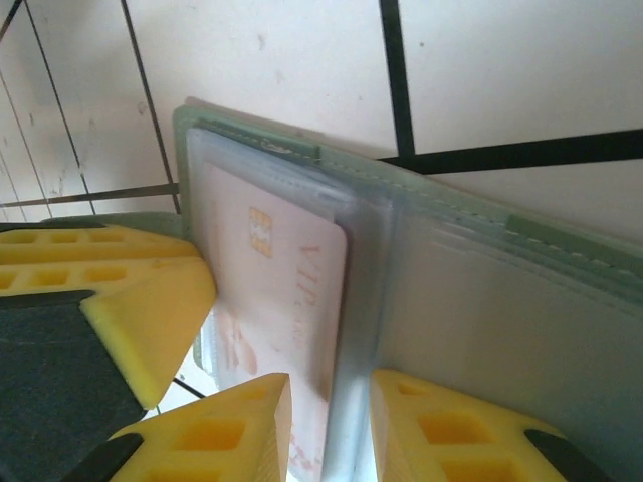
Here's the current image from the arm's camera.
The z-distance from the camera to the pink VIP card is 0.10 metres.
